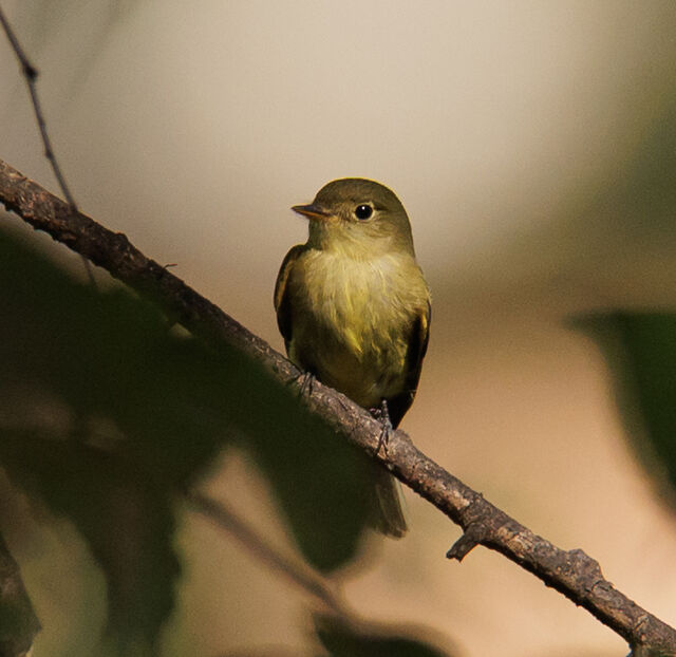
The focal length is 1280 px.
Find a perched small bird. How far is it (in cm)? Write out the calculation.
Position in the image: (357, 308)
Opposite edges: (338, 182), (392, 533)
Size in pixels = sqrt((392 - 338)**2 + (533 - 182)**2) = 355 px
Real size ~ 11.5 cm
Distance from the camera = focal length * real size / size in pixels = 1280 * 11.5 / 355 = 41.5 cm
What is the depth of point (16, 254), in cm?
17.4
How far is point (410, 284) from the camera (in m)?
0.42
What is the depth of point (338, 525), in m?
0.18
